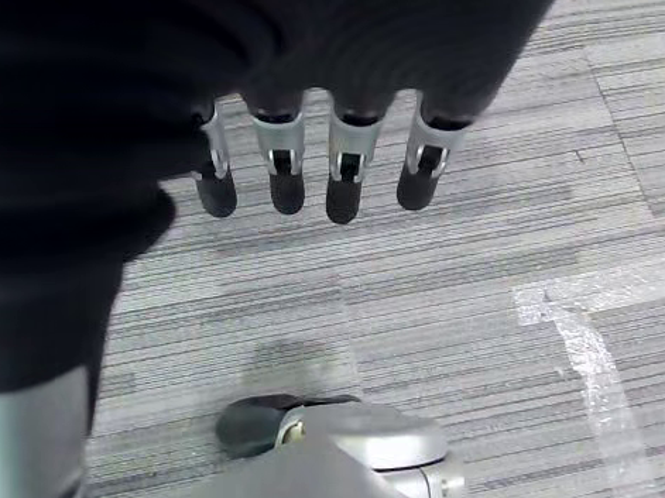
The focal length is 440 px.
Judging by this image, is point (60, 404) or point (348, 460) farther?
point (348, 460)

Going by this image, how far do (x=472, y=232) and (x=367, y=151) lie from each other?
439 mm

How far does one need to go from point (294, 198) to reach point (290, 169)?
0.082ft

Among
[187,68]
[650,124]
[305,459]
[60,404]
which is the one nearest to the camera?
[187,68]

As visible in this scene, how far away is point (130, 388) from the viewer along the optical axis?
0.520 metres

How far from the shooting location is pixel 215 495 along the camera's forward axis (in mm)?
137

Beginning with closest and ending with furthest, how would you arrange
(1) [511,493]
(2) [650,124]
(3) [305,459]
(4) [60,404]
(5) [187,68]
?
(5) [187,68]
(4) [60,404]
(3) [305,459]
(1) [511,493]
(2) [650,124]

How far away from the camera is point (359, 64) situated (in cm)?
8.9

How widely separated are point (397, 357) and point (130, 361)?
32.7 cm

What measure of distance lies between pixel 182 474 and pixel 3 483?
477 mm

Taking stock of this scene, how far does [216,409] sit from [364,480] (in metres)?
0.400

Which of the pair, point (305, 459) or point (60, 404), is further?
point (305, 459)

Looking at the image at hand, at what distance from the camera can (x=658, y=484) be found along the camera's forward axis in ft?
1.653

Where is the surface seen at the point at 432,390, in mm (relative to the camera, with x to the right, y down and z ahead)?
(117, 166, 523)

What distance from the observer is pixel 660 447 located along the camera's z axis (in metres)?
0.513

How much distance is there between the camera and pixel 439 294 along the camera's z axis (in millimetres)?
555

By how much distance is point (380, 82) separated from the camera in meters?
0.097

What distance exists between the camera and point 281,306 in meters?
0.548

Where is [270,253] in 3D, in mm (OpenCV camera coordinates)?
(-80, 6, 566)

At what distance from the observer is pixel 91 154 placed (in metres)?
0.068

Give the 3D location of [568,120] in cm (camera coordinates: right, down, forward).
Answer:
(30.5, -16.6, 61.1)

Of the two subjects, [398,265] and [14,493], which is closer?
[14,493]

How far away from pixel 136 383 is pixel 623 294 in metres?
0.598
